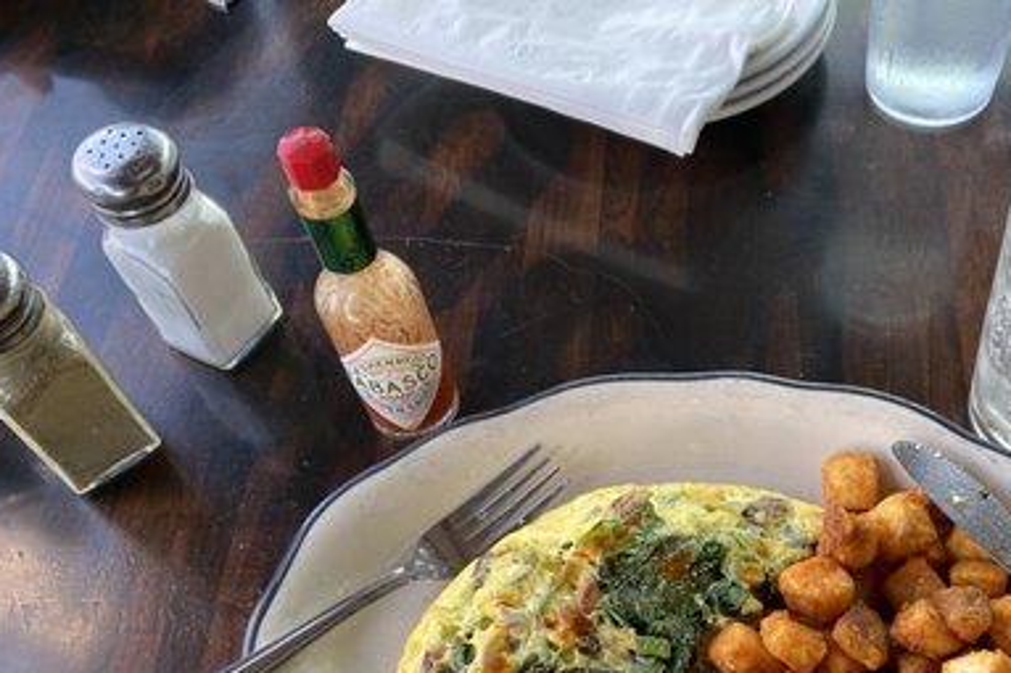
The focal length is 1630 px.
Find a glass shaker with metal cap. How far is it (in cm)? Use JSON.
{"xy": [175, 246], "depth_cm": 59.6}
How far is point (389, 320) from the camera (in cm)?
58.1
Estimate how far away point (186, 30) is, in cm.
77.1
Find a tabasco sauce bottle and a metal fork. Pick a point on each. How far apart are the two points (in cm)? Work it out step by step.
Tabasco sauce bottle: pixel (368, 296), depth ≈ 57.8 cm
Metal fork: pixel (421, 566), depth ≈ 57.0 cm
Offset in the image plane ≈ 9.7 cm
Depth offset = 57.8 - 57.0 = 0.8 cm
Total distance = sqrt(offset in the image plane^2 + depth offset^2) = sqrt(9.7^2 + 0.8^2) = 9.7 cm
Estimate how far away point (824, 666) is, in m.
0.538
